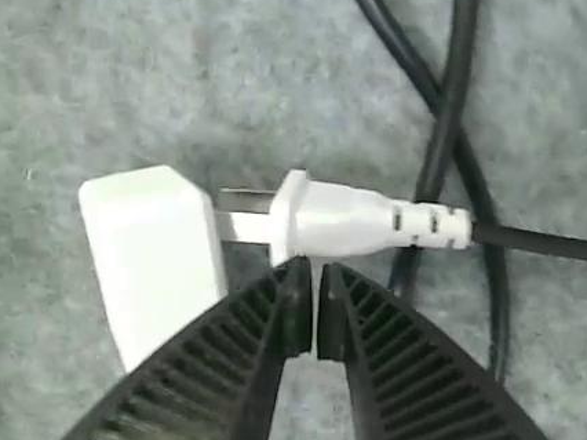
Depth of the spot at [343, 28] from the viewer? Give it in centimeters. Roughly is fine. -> 15 cm
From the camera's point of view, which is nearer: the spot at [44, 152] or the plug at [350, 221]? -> the plug at [350, 221]
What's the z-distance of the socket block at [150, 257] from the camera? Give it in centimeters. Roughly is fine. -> 13 cm
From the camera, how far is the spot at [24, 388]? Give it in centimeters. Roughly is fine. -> 17 cm
